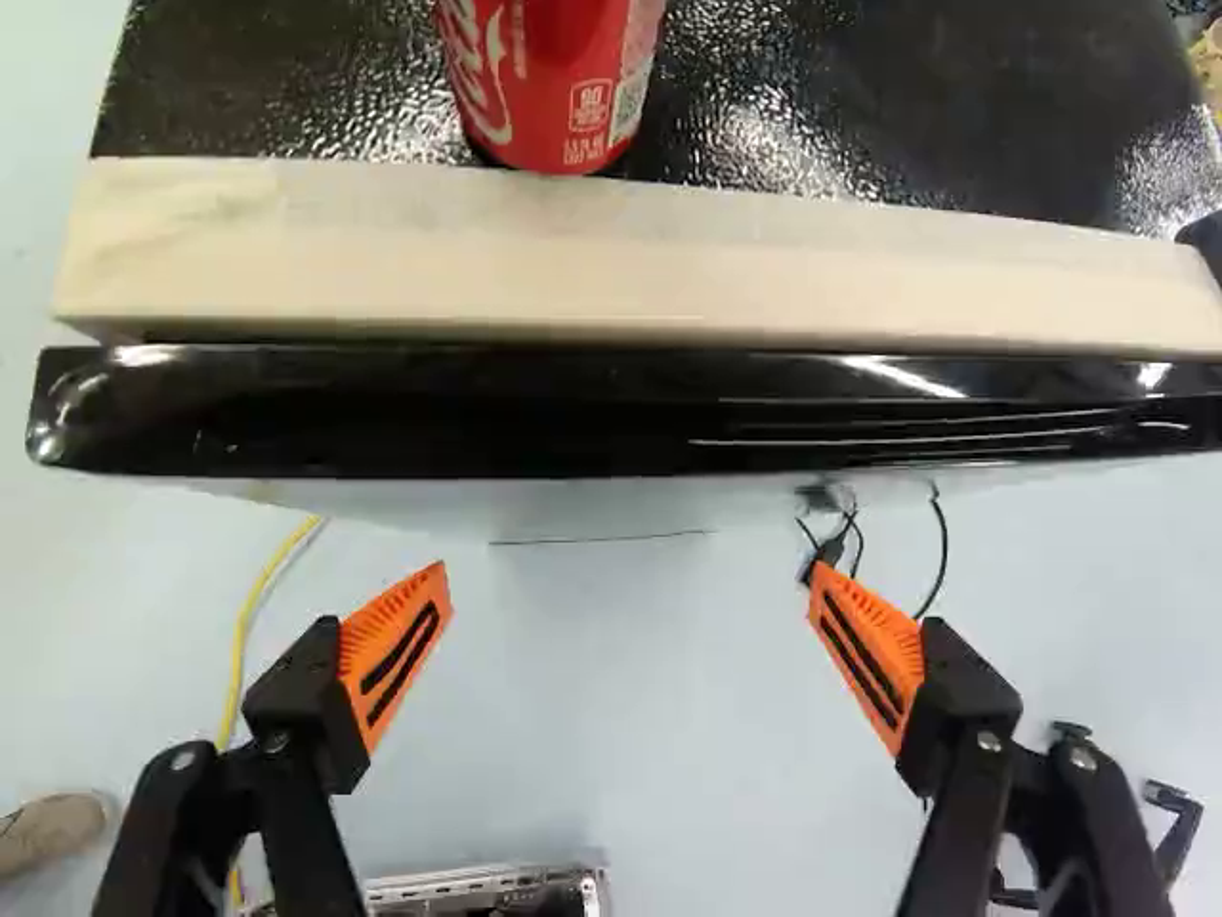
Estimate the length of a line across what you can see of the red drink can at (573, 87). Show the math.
Real span ≈ 5.9 cm
Endpoints: (451, 87), (648, 87)
Span in pixels = 648 - 451 = 197 px
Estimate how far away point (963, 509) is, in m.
1.096
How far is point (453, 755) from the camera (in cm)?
81.6
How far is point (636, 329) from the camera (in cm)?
14.7
